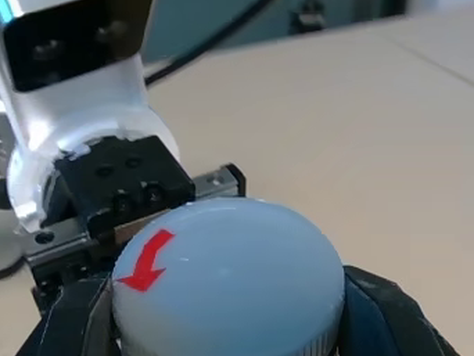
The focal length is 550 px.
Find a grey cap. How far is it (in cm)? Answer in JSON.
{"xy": [230, 284], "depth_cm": 11.4}
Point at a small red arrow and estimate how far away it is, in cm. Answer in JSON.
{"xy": [143, 276], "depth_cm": 11.9}
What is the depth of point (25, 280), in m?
0.385
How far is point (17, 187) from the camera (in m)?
0.207
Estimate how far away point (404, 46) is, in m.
0.722
